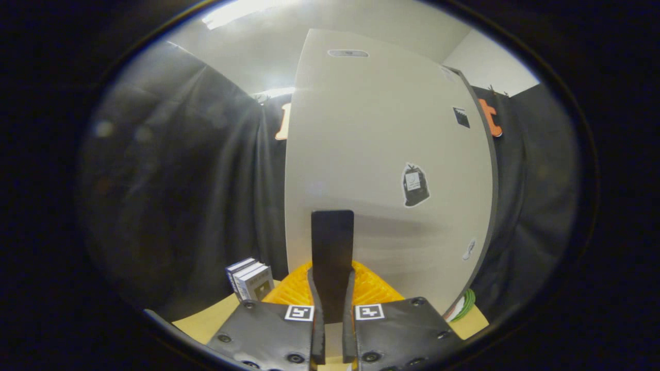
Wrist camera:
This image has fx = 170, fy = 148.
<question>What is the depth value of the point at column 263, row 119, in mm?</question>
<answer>948</answer>
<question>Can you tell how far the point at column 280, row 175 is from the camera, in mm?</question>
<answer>900</answer>
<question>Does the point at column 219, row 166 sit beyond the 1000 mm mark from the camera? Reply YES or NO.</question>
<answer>NO</answer>
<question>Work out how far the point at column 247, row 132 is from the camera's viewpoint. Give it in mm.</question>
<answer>833</answer>
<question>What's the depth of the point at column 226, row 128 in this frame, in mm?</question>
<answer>665</answer>
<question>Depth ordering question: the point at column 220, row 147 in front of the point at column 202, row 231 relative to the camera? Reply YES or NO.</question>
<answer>NO</answer>
